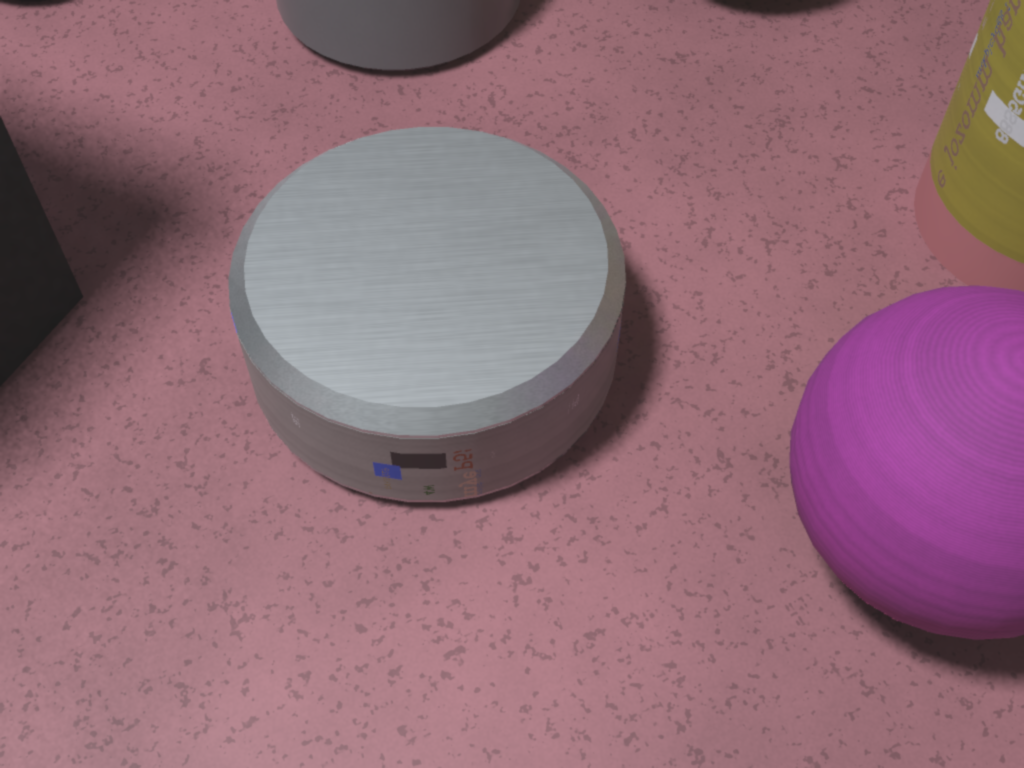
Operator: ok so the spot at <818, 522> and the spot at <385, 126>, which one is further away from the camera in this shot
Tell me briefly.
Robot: Looks like the spot at <385, 126>.
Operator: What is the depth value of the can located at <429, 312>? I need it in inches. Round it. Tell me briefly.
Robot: The can located at <429, 312> sits about 10 in away.
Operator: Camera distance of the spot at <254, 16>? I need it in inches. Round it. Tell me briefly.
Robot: Maybe 14 in.
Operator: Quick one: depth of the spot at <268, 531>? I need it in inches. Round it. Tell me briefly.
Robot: It's roughly 10 in from the lens.
